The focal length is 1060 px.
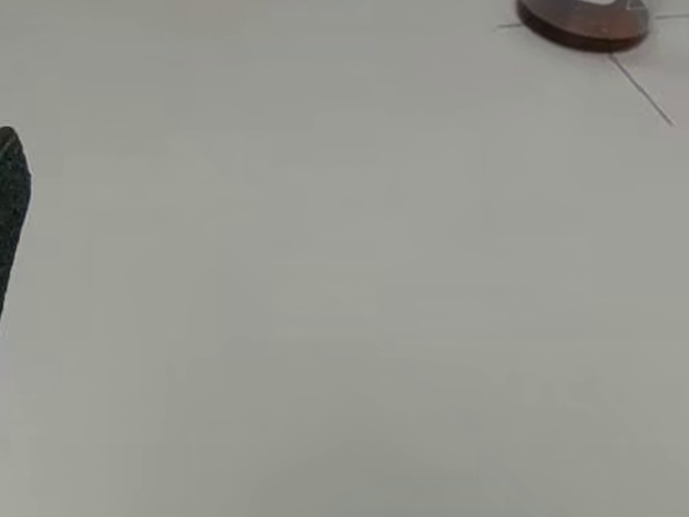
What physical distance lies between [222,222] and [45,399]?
0.10m

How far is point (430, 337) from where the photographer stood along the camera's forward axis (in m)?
0.39

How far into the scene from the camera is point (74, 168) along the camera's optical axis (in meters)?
0.43

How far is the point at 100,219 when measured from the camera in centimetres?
41.1

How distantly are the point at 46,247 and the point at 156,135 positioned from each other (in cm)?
8.0

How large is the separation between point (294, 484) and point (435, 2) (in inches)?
12.52

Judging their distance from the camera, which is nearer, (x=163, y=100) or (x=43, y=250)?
(x=43, y=250)

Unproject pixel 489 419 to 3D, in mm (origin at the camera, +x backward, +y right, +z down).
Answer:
(-364, 50, 54)

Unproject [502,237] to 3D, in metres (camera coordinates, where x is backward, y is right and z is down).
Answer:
(-0.431, 0.065, -0.009)

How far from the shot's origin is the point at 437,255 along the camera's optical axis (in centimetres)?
42.0

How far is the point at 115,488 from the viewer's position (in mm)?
328

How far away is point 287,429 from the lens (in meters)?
0.35

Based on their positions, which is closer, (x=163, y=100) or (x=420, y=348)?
(x=420, y=348)

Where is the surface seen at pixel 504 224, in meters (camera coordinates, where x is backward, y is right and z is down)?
(-0.438, 0.067, -0.015)

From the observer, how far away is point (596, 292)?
41.4cm

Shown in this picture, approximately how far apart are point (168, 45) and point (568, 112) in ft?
0.64

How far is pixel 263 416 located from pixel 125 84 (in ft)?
0.63

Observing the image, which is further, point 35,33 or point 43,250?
point 35,33

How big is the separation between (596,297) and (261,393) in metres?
0.14

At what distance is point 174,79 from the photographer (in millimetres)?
485

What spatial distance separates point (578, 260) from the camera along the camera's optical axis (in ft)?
1.40
